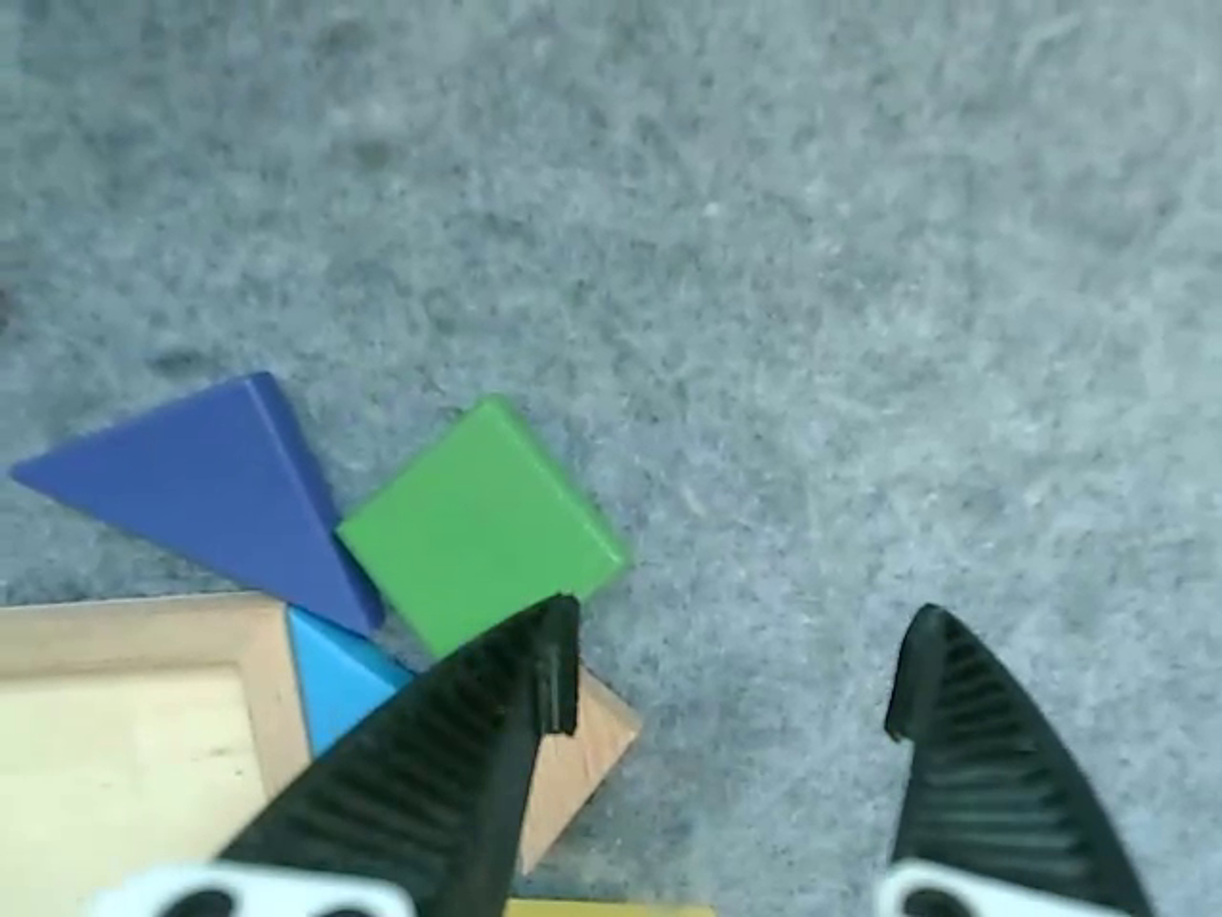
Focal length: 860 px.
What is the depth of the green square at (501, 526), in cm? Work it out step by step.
True size ≈ 3.6 cm
Endpoints: (397, 613), (564, 474)
Apparent size = √((564 − 397)² + (613 − 474)²) = 217 px
Distance from the camera = focal length × true size ÷ apparent size = 860 × 3.6 ÷ 217 = 14.3 cm
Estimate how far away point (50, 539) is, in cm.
15.4
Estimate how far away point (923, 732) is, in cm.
9.7
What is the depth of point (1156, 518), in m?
0.141
